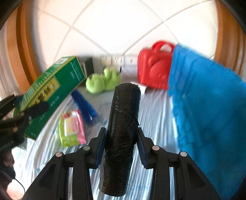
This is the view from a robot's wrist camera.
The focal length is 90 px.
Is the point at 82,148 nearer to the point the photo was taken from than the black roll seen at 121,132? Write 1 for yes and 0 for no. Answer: 1
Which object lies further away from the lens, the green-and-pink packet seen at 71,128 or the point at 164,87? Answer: The point at 164,87.
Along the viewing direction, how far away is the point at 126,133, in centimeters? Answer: Roughly 10.1 cm.
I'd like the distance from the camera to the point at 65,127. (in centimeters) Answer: Roughly 34.3 cm.
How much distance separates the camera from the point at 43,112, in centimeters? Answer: Roughly 10.6 cm.
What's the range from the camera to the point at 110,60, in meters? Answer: Roughly 0.581 m.
